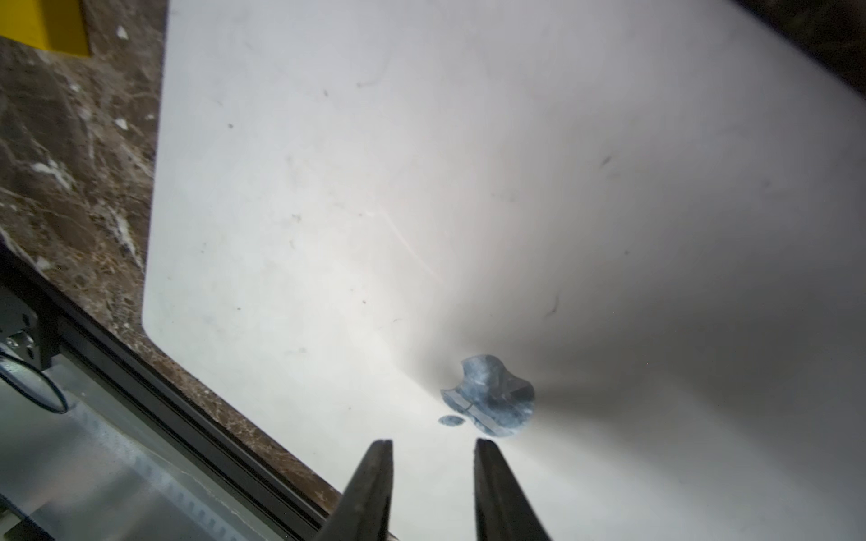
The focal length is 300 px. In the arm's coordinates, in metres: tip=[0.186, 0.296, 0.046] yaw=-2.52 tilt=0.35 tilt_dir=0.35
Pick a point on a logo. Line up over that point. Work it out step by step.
Logo: at (492, 393)
Where the gripper would land: (451, 396)
Gap right in the picture ≈ 0.015 m
Gap up in the picture ≈ 0.008 m
Picture right, in the arm's axes = (cos(yaw), sin(yaw)) = (cos(-2.52), sin(-2.52)) = (-0.813, -0.582)
Picture up, in the arm's axes = (-sin(yaw), cos(yaw)) = (0.582, -0.813)
Move = gap right · picture right + gap up · picture up = 0.015 · (-0.813, -0.582) + 0.008 · (0.582, -0.813) = (-0.008, -0.015) m
New position = tip + move = (0.186, 0.296) + (-0.008, -0.015) = (0.178, 0.281) m
Distance to move = √((-0.008)² + (-0.015)²) = 0.017 m
Lined up already (within 0.02 m)? 0.017 < 0.02, so yes
